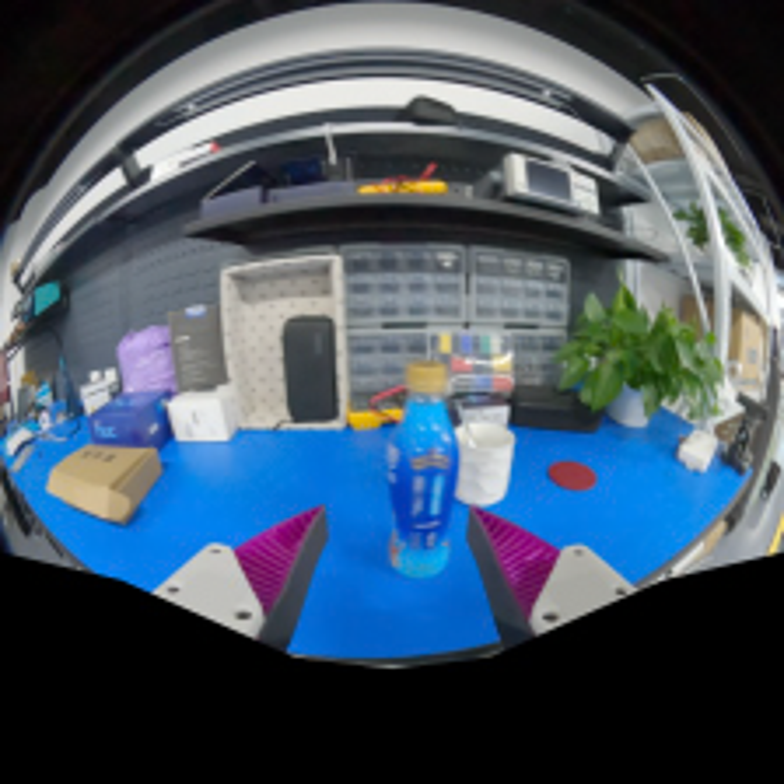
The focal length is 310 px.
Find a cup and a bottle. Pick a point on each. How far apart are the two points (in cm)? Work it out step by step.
Cup: pixel (488, 460), depth ≈ 35.4 cm
Bottle: pixel (421, 481), depth ≈ 23.5 cm
Gap across the image ≈ 9.3 cm
Depth gap = 35.4 - 23.5 = 11.9 cm
Total distance = sqrt(gap across the image^2 + depth gap^2) = sqrt(9.3^2 + 11.9^2) = 15.1 cm
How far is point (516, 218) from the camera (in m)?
0.514
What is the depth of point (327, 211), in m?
0.508
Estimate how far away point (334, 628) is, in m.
0.216
